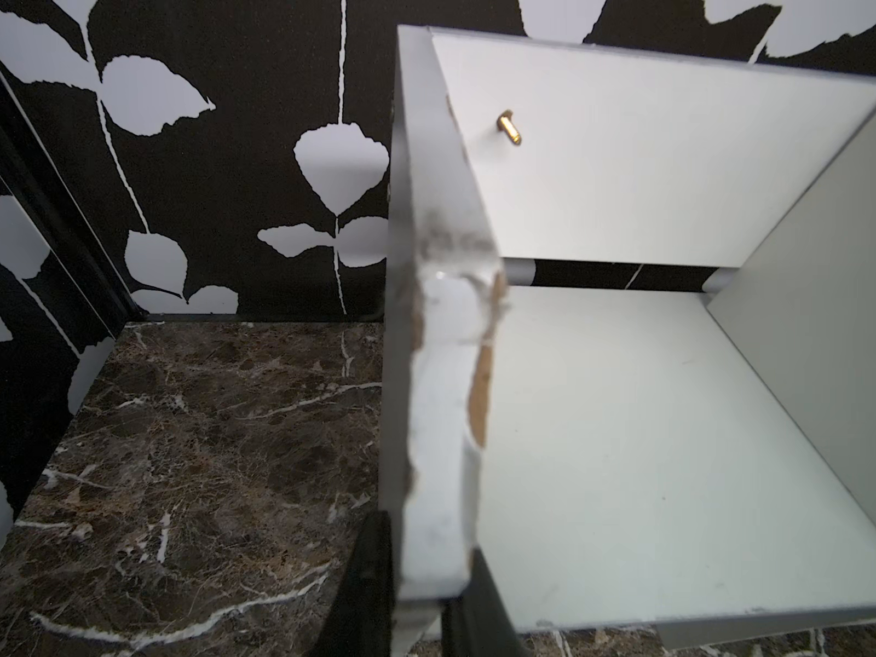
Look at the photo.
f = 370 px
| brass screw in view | 1 |
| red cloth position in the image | No red cloth in this image |
